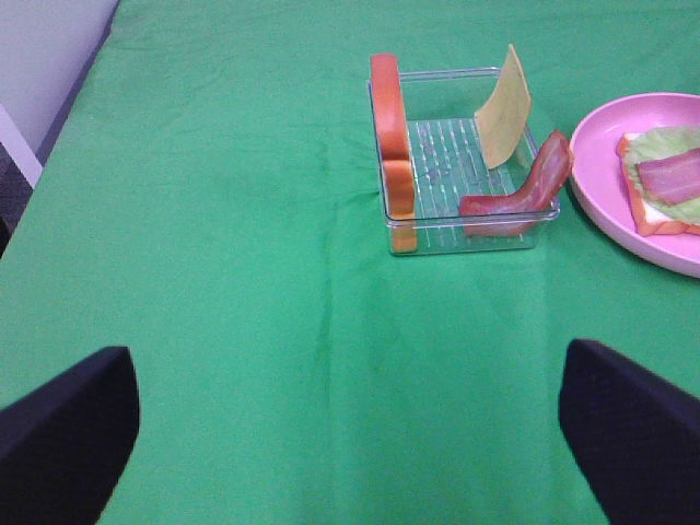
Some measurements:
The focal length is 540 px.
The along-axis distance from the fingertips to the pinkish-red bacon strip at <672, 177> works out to 33.0 cm.
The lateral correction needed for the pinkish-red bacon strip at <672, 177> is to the right.
